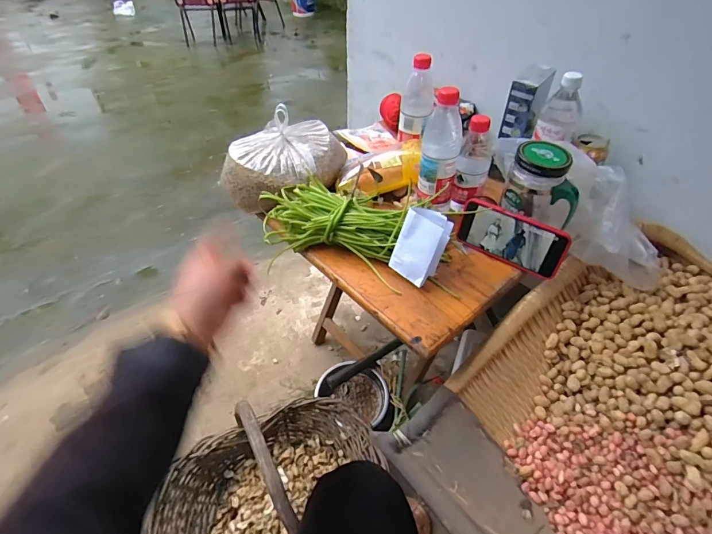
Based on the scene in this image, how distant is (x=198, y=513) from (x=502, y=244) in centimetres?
79.9

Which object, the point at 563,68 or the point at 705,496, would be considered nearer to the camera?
the point at 705,496

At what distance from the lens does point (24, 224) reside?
166.7cm

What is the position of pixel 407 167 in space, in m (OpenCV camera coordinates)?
(0.097, -0.185, 0.728)

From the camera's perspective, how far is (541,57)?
0.80 m

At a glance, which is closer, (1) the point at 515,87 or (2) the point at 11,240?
(1) the point at 515,87

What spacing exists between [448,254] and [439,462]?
318mm

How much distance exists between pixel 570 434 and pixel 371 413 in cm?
51.8

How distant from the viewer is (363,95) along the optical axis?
48.05 inches

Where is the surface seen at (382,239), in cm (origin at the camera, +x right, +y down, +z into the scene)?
(4.2, -4.4, 62.4)

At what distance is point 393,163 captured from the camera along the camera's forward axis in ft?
2.44

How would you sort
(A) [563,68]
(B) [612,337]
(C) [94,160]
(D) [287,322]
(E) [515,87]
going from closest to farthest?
(B) [612,337] → (E) [515,87] → (A) [563,68] → (D) [287,322] → (C) [94,160]

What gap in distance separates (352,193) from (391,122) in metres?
0.35

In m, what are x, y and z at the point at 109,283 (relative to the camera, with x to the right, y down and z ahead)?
(-0.893, 0.059, 1.411)

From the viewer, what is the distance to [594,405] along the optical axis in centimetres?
57.1

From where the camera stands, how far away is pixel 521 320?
24.22 inches

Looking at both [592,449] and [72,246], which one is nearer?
[592,449]

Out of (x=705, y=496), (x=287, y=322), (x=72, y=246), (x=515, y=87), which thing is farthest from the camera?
(x=72, y=246)

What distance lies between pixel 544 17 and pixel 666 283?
54.6 cm

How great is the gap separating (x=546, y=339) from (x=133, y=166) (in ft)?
7.31

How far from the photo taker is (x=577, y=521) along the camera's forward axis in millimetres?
512

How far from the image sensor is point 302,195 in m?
0.64

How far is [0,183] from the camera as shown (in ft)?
6.42
